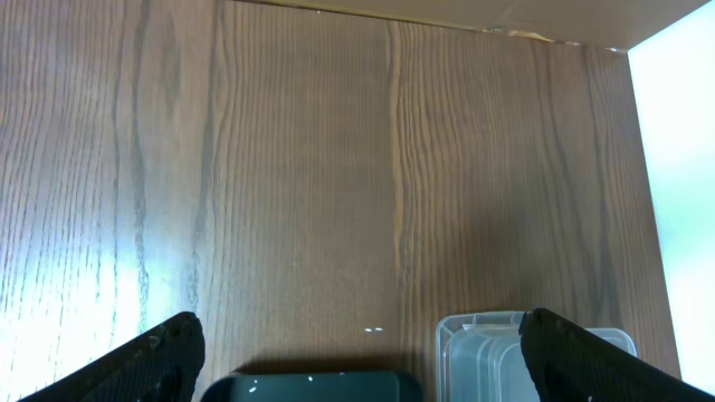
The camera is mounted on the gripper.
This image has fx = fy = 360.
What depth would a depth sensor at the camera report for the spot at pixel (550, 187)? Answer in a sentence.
The photo places the spot at pixel (550, 187) at a depth of 43.6 centimeters.
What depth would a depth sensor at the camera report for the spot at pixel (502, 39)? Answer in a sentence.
The photo places the spot at pixel (502, 39) at a depth of 46.1 centimeters.
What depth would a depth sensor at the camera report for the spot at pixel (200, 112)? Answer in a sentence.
The photo places the spot at pixel (200, 112) at a depth of 36.3 centimeters.
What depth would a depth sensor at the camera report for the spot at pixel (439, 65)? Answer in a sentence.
The photo places the spot at pixel (439, 65) at a depth of 43.4 centimeters.
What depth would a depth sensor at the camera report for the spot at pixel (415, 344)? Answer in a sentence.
The photo places the spot at pixel (415, 344) at a depth of 36.7 centimeters.
